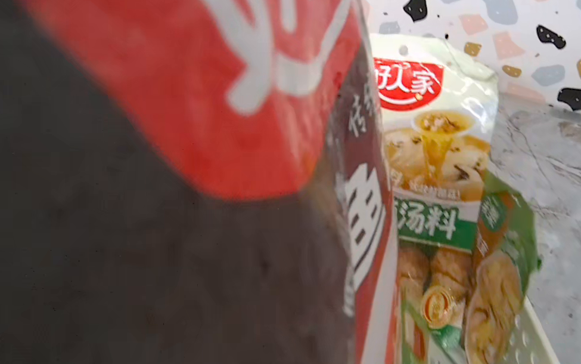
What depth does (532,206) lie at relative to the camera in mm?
419

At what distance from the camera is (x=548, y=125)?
1.570 ft

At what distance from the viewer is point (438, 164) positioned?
0.713 feet

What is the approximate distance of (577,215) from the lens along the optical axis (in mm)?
407

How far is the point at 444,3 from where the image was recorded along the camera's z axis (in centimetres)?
48.7

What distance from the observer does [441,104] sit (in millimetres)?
214

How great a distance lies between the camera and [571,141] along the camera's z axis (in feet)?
1.512

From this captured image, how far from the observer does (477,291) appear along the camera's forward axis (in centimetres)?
22.7

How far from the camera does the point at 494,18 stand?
0.471 m
